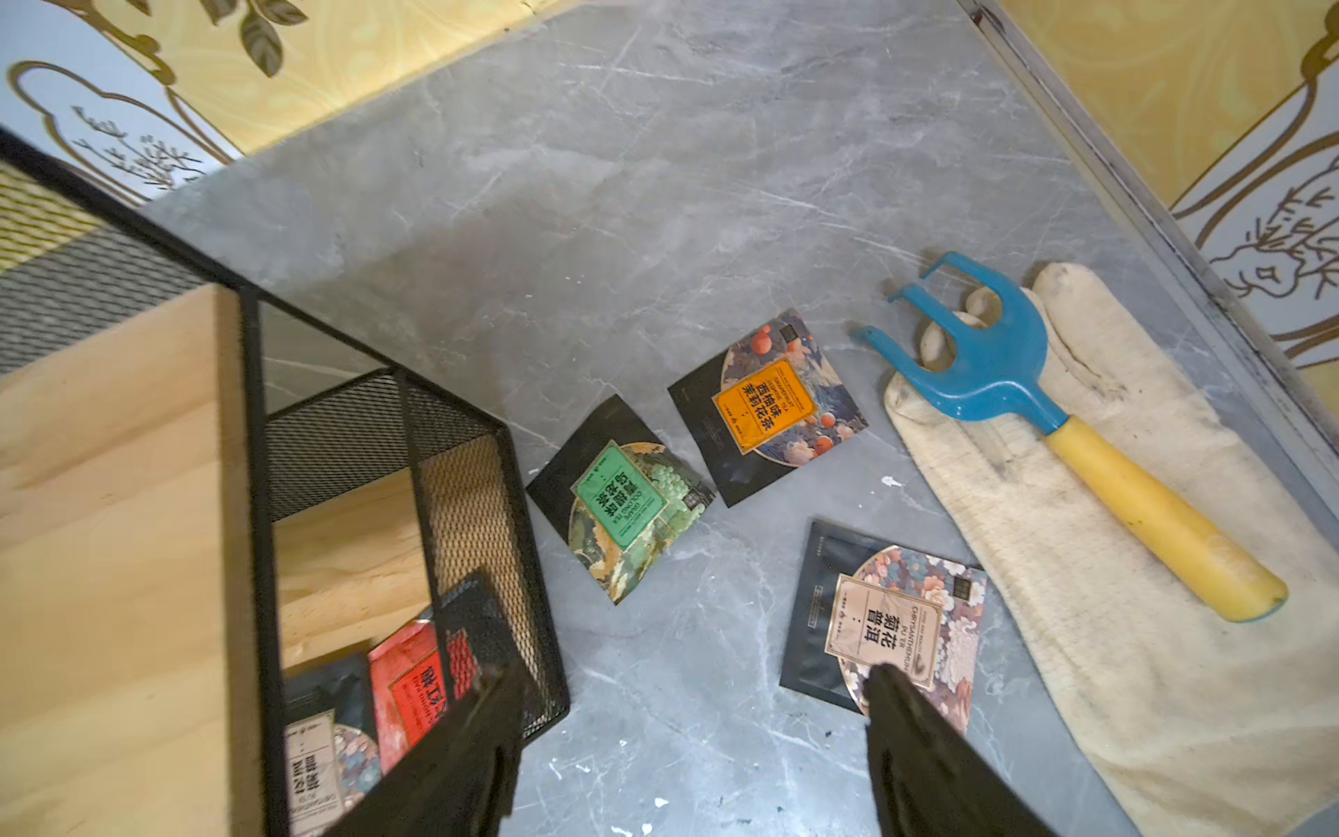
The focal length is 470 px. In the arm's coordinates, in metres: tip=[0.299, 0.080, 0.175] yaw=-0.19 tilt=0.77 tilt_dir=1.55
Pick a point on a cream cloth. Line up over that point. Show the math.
Cream cloth: pixel (1197, 702)
Going straight down, the gripper lands at: (737, 619)
Error right in the image ≈ 0.208 m
Error up in the image ≈ -0.029 m
Image right, in the arm's axes = (cos(yaw), sin(yaw)) = (cos(-0.19), sin(-0.19)) = (0.982, -0.189)
Image up, in the arm's axes = (-sin(yaw), cos(yaw)) = (0.189, 0.982)
Move = error right * image right + error up * image up = 0.208 * (0.982, -0.189) + (-0.029) * (0.189, 0.982) = (0.199, -0.068) m
Target = tip + move = (0.299, 0.080) + (0.199, -0.068) = (0.498, 0.012) m
Distance to move = sqrt(0.199^2 + (-0.068)^2) = 0.210 m
Already lined up (within 0.02 m)? 0.210 >= 0.02, so no
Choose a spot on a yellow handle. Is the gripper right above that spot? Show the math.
Yellow handle: pixel (1229, 579)
Going straight down, the gripper lands at: (737, 619)
Error right in the image ≈ 0.213 m
Error up in the image ≈ 0.021 m
Image right, in the arm's axes = (cos(yaw), sin(yaw)) = (cos(-0.19), sin(-0.19)) = (0.982, -0.189)
Image up, in the arm's axes = (-sin(yaw), cos(yaw)) = (0.189, 0.982)
Move = error right * image right + error up * image up = 0.213 * (0.982, -0.189) + 0.021 * (0.189, 0.982) = (0.213, -0.020) m
Target = tip + move = (0.299, 0.080) + (0.213, -0.020) = (0.512, 0.060) m
Distance to move = sqrt(0.213^2 + (-0.020)^2) = 0.214 m
Lined up (within 0.02 m)? 0.214 >= 0.02, so no
